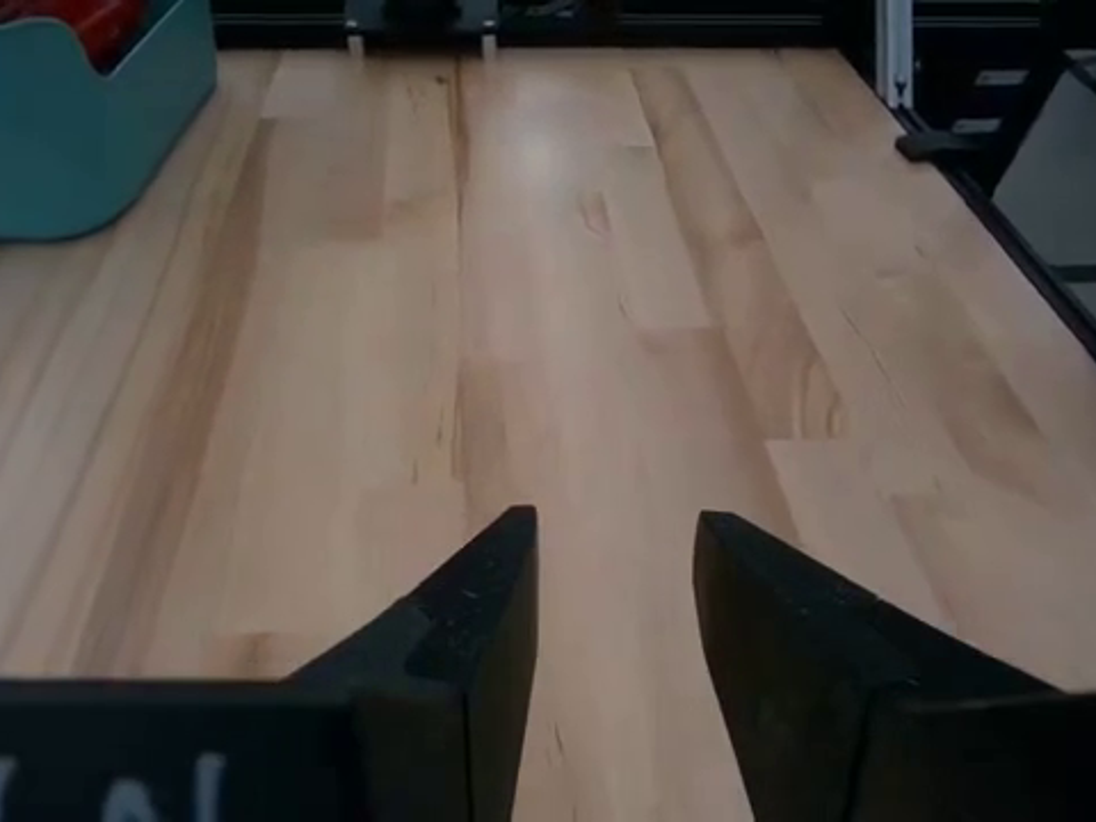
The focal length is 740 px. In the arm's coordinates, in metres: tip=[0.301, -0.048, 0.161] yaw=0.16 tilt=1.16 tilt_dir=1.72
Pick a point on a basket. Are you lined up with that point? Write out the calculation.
Basket: at (10, 138)
Going straight down, the gripper lands: below the image
Error right in the image ~ -0.282 m
Error up in the image ~ 0.289 m
Image right, in the arm's axes = (cos(yaw), sin(yaw)) = (cos(0.16), sin(0.16)) = (0.987, 0.159)
Image up, in the arm's axes = (-sin(yaw), cos(yaw)) = (-0.159, 0.987)
Move = error right * image right + error up * image up = -0.282 * (0.987, 0.159) + 0.289 * (-0.159, 0.987) = (-0.324, 0.240) m
Goal = tip + move = (0.301, -0.048) + (-0.324, 0.240) = (-0.023, 0.192) m
Length of the move = sqrt((-0.324)**2 + 0.240**2) = 0.403 m
Lined up (within 0.02 m)? 0.403 >= 0.02, so no
